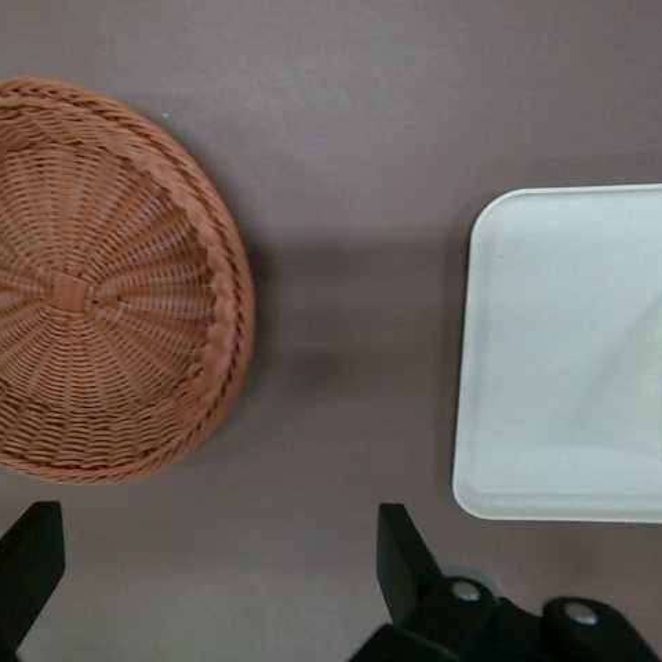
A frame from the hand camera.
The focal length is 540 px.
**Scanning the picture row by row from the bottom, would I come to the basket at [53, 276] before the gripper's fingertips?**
no

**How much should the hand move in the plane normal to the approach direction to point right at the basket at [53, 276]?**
14.9 centimeters to the left, 5.8 centimeters up

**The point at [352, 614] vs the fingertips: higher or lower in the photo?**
lower

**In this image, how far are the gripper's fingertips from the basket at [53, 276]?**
30.5 centimeters

